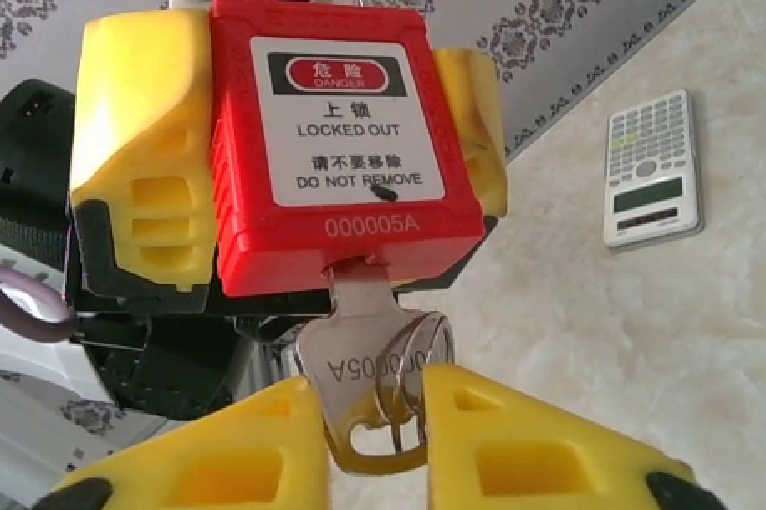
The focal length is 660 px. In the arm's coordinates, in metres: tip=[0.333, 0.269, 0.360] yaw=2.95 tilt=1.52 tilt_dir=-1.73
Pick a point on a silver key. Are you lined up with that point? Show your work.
Silver key: at (372, 377)
Spot straight below the gripper: (372, 405)
Offset right in the picture ≈ 0.002 m
Offset up in the picture ≈ 0.002 m
Picture right, in the arm's axes = (cos(yaw), sin(yaw)) = (cos(2.95), sin(2.95)) = (-0.982, 0.190)
Picture up, in the arm's axes = (-sin(yaw), cos(yaw)) = (-0.190, -0.982)
Move = offset right * picture right + offset up * picture up = 0.002 * (-0.982, 0.190) + 0.002 * (-0.190, -0.982) = (-0.002, -0.002) m
Target = tip + move = (0.333, 0.269) + (-0.002, -0.002) = (0.331, 0.267) m
Length of the move = sqrt((-0.002)^2 + (-0.002)^2) = 0.003 m
Lined up (within 0.02 m)? 0.003 < 0.02, so yes
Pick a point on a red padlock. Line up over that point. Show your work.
Red padlock: at (321, 137)
Spot straight below the gripper: (372, 405)
Offset right in the picture ≈ 0.012 m (measured parallel to the ground, though from here the point appears left of the landing spot)
Offset up in the picture ≈ 0.025 m
Picture right, in the arm's axes = (cos(yaw), sin(yaw)) = (cos(2.95), sin(2.95)) = (-0.982, 0.190)
Picture up, in the arm's axes = (-sin(yaw), cos(yaw)) = (-0.190, -0.982)
Move = offset right * picture right + offset up * picture up = 0.012 * (-0.982, 0.190) + 0.025 * (-0.190, -0.982) = (-0.017, -0.022) m
Target = tip + move = (0.333, 0.269) + (-0.017, -0.022) = (0.316, 0.247) m
Length of the move = sqrt((-0.017)^2 + (-0.022)^2) = 0.028 m
Lined up before the move (within 0.02 m)? 0.028 >= 0.02, so no
